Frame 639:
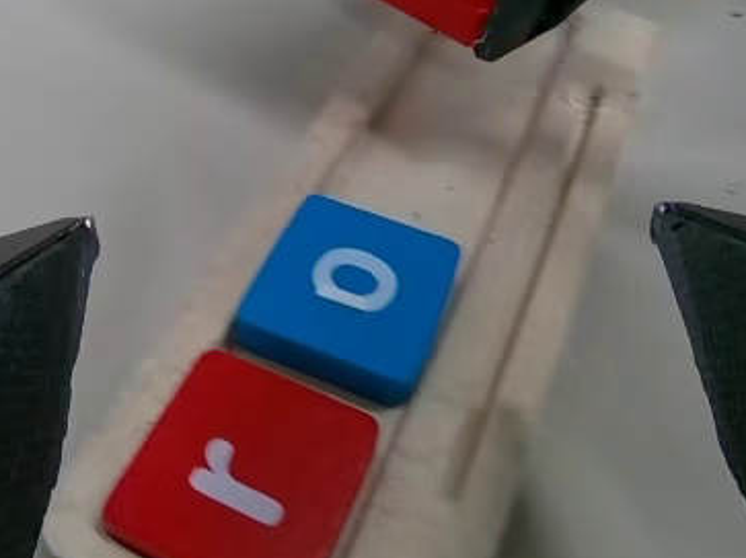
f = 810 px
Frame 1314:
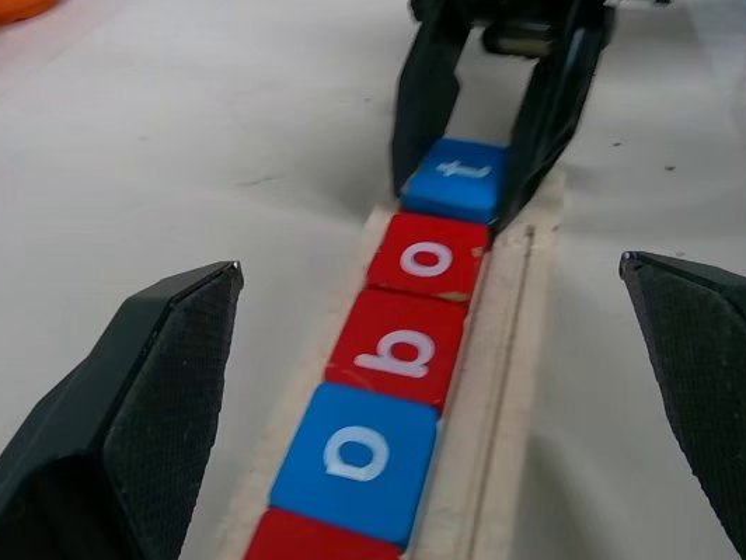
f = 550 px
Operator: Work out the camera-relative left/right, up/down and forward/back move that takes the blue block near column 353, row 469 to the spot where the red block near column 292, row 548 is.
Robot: 0.4 inches to the left / 0.4 inches down / 0.4 inches back
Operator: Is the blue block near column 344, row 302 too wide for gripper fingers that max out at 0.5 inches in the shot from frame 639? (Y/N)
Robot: Y
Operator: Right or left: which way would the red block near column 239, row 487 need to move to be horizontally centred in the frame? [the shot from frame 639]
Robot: right
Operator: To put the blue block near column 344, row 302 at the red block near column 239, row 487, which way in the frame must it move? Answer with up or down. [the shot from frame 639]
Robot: down
